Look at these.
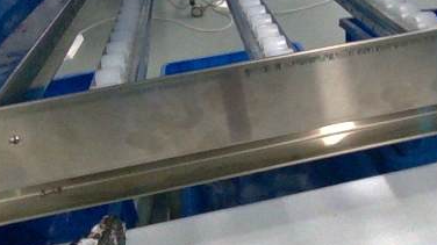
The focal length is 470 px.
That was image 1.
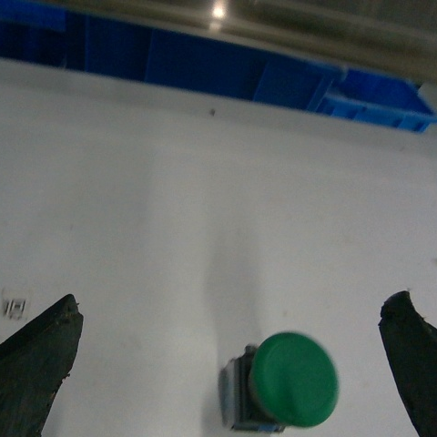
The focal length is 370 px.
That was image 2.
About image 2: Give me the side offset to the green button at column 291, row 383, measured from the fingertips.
2.7 cm to the right
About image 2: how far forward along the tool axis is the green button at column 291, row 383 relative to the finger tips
approx. 1.6 cm
